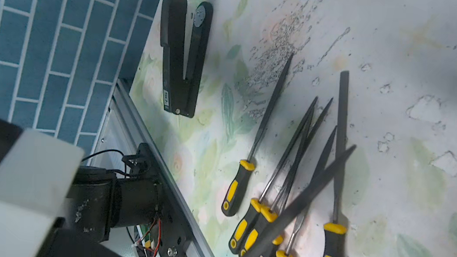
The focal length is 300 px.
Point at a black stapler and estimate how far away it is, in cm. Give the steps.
Location: (181, 77)
Opposite edges: (163, 52), (204, 59)
Size in the image = √((204 - 163)² + (59 - 52)²) = 42 px
Physical size ≈ 5.5 cm
Depth = focal length × physical size / size in the image = 300 × 5.5 / 42 = 39.3 cm
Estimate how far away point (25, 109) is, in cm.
57.9
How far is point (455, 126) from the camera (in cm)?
18.9
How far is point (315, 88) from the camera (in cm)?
27.0
